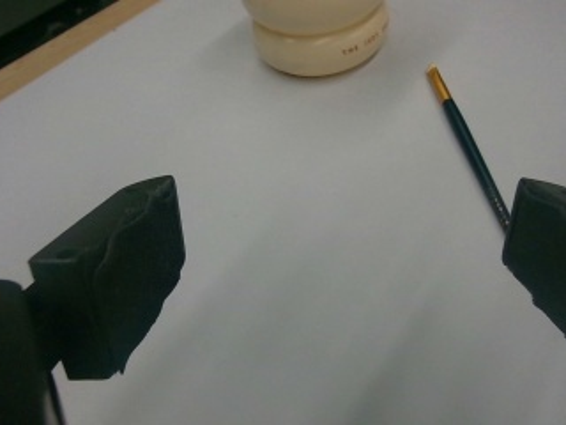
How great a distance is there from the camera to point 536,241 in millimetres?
79

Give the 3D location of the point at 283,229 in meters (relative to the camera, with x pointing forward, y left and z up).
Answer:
(0.210, -0.001, -0.009)

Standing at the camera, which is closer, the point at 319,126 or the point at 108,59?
the point at 319,126

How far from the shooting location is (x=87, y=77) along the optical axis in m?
0.342

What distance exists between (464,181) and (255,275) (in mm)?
125

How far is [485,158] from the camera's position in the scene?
212 millimetres

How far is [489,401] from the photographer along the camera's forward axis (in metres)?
0.144

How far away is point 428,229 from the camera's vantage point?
0.193 meters

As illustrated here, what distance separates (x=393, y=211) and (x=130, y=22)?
0.338 m

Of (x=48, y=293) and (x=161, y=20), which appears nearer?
(x=48, y=293)

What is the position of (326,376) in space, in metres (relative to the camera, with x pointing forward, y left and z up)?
(0.162, -0.019, -0.070)

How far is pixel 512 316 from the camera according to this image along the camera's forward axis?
0.524 ft

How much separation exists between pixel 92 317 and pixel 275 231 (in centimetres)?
14.5

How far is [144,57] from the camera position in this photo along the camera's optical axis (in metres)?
0.346

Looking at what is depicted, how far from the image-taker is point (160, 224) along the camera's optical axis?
87mm

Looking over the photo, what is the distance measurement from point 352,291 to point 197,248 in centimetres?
8.8

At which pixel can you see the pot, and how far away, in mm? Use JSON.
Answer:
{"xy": [317, 36], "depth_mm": 250}

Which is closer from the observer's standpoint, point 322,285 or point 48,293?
point 48,293
